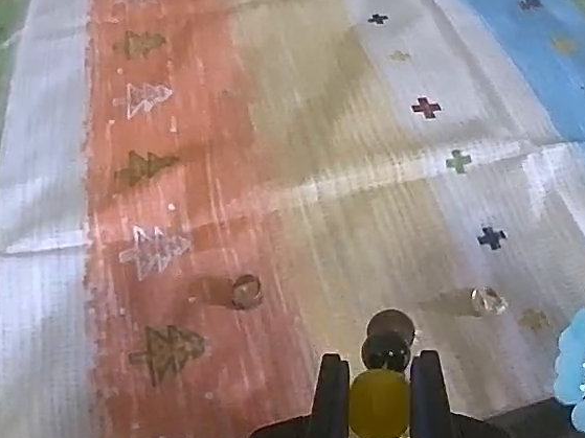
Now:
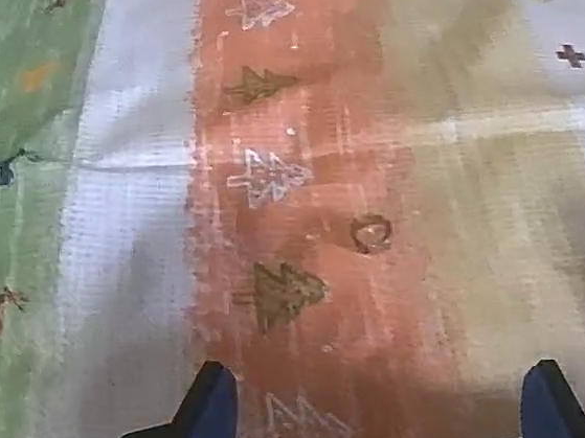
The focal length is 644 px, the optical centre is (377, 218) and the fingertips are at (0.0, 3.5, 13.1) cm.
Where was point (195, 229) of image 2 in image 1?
[93, 302]
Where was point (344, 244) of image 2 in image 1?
[221, 303]
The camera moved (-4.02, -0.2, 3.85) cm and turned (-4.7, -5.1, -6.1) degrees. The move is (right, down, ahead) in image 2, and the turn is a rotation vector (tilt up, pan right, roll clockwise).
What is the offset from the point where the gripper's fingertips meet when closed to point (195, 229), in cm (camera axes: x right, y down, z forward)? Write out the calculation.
Match in image 1: (93, 302)
Lens distortion: too large to triangulate
Depth: about 29.8 cm
Right of the camera: about -8.7 cm
Down from the camera: about 0.5 cm
From the fingertips = (right, down, depth) - fingertips = (-8.7, 0.5, 29.8) - (0.0, 3.5, 13.1) = (-8.7, -3.0, 16.7) cm
Would the fingertips close on that exact spot? no
